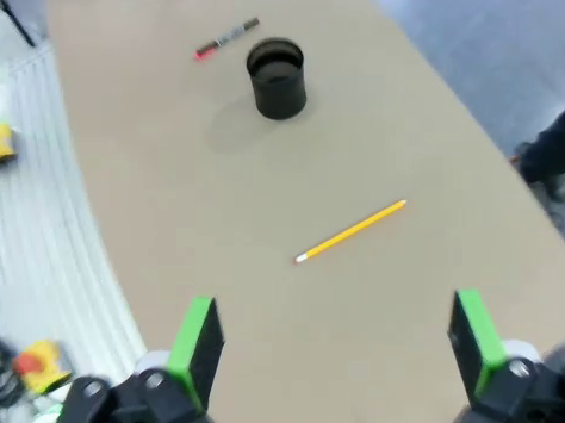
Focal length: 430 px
Q1. What width must the gripper clear to close on the pen holder in m?
A1. About 0.073 metres

Q2. What's the distance from my viewpoint to the pen holder in m?
A2. About 0.631 metres

Q3. I need the length of the pen holder. Measure in m.
A3. About 0.122 metres

